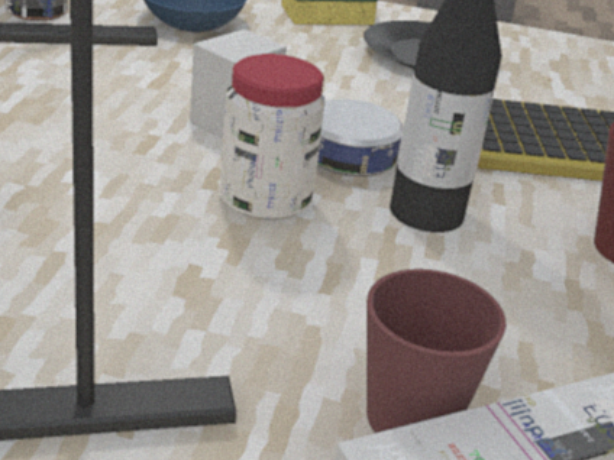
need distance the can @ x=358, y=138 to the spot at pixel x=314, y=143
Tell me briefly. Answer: About 85 mm, straight-line.
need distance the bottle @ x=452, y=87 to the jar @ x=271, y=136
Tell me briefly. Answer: About 132 mm, straight-line.
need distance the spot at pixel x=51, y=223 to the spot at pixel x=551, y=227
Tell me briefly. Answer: About 383 mm, straight-line.
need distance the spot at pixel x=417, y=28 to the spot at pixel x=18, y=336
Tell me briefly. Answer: About 660 mm, straight-line.
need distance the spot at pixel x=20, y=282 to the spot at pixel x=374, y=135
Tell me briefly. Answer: About 309 mm, straight-line.
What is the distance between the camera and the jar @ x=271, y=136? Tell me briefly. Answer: About 652 mm from the camera.
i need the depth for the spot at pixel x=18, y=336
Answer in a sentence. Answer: The spot at pixel x=18, y=336 sits about 556 mm away.
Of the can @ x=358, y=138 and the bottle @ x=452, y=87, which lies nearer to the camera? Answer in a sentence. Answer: That's the bottle.
